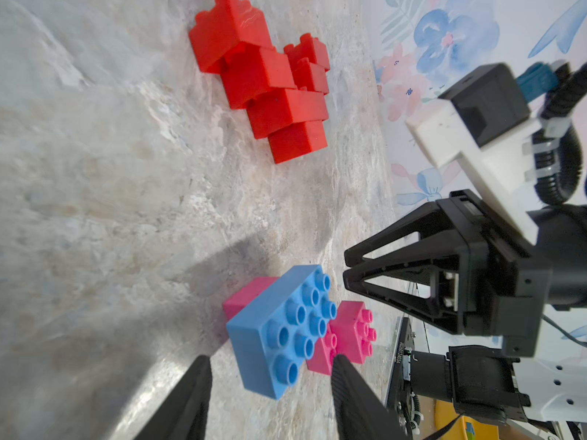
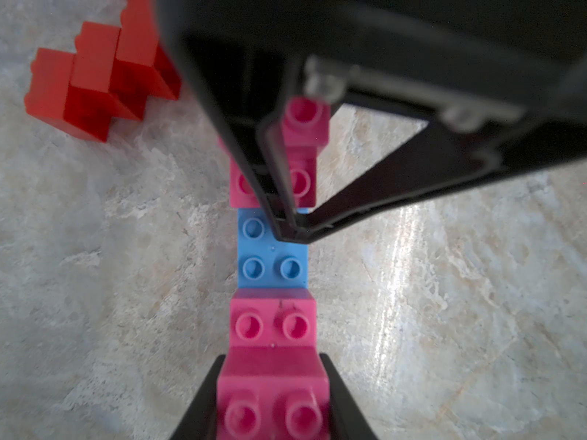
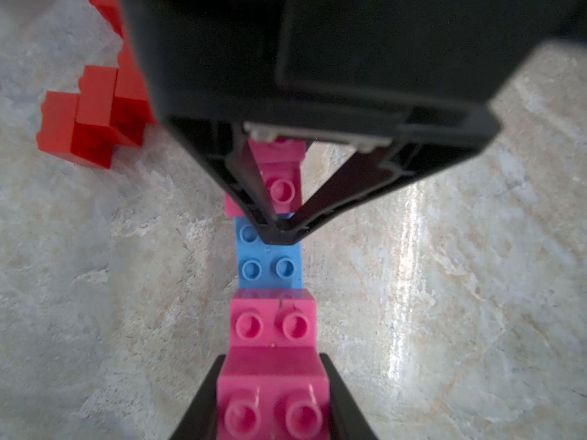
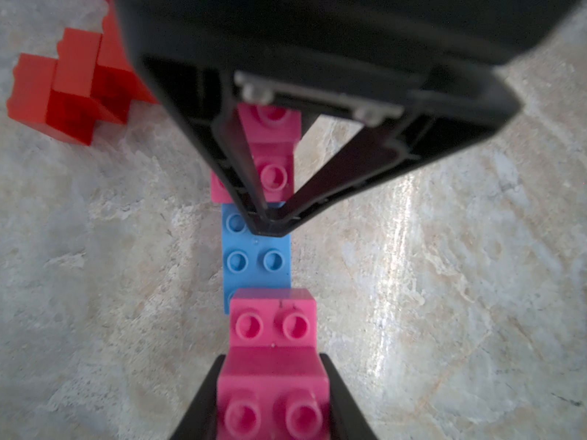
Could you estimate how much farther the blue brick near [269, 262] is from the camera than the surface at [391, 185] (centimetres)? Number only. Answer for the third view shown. 4.5
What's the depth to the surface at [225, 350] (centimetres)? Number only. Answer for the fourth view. 14.5
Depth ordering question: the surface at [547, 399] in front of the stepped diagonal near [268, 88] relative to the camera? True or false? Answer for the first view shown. False.
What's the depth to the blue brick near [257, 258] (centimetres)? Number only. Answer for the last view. 11.0
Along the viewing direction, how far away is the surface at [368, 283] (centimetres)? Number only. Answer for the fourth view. 15.6
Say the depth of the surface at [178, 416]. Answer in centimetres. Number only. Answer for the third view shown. 14.8
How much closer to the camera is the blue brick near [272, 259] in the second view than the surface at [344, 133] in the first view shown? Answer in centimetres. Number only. 20.3
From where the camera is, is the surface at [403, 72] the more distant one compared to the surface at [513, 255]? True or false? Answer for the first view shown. True.
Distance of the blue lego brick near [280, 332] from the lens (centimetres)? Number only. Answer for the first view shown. 9.9
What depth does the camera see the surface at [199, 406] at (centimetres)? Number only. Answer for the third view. 6.5
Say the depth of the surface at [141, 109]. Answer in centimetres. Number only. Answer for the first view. 10.0
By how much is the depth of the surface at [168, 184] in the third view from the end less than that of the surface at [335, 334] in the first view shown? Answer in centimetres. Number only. 4.0
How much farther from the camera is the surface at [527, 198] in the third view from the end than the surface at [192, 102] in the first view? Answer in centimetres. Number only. 3.9
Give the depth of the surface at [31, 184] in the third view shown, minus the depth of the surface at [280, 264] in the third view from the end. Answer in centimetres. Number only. 4.5
